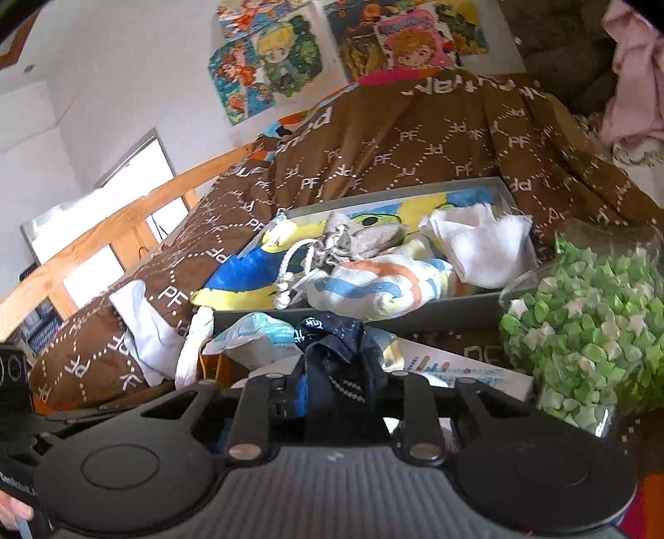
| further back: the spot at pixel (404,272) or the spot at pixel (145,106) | the spot at pixel (145,106) |
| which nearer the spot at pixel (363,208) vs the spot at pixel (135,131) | the spot at pixel (363,208) |
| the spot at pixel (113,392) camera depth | 0.258 meters |
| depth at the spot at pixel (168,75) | 1.094 meters |
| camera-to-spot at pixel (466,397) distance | 0.076 meters |
